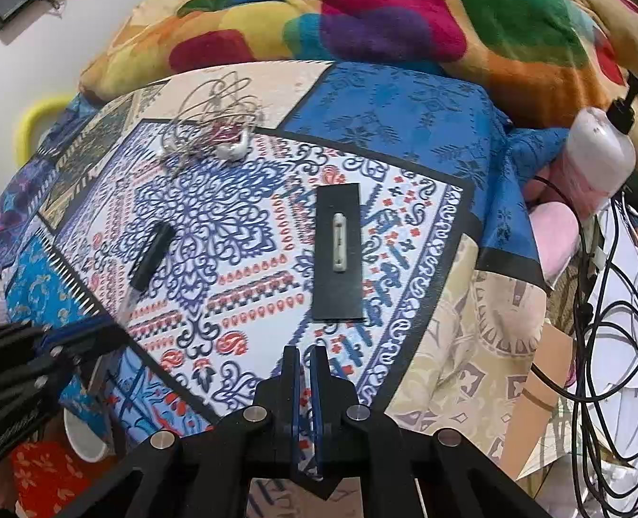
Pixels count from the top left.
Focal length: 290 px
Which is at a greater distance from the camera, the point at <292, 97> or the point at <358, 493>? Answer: The point at <292, 97> is more distant.
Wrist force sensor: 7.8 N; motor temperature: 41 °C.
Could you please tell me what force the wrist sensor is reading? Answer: The wrist force sensor is reading 7.8 N.
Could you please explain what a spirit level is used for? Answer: A spirit level is used to check whether a surface is perfectly horizontal or vertical.
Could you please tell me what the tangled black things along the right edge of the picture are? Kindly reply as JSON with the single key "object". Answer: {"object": "cables"}
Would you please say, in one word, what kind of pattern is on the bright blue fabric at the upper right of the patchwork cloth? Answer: Floral
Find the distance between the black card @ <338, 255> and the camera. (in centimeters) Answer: Approximately 14 cm.
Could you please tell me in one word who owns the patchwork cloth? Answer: Unknown
